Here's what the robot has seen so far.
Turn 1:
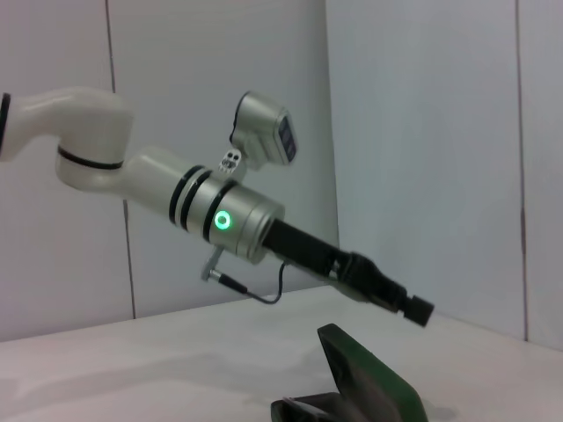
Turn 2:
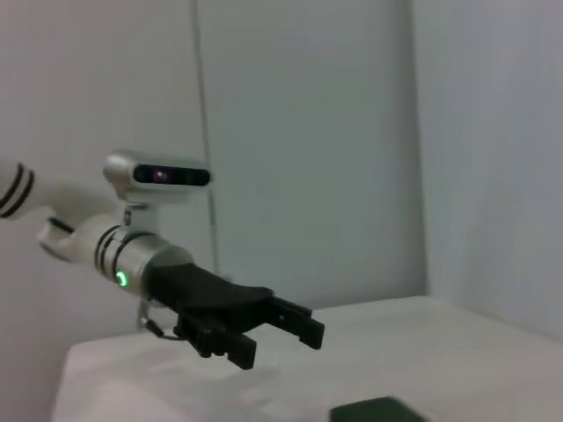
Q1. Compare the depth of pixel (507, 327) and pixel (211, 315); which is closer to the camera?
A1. Pixel (211, 315)

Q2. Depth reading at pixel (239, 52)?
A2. Around 33.5 inches

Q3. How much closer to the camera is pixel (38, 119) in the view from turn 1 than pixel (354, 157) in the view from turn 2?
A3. 19.8 inches

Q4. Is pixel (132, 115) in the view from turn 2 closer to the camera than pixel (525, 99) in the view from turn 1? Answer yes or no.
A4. No

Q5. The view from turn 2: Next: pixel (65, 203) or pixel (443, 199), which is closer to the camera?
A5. Pixel (65, 203)

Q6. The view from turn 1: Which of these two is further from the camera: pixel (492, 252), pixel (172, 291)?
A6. Pixel (172, 291)

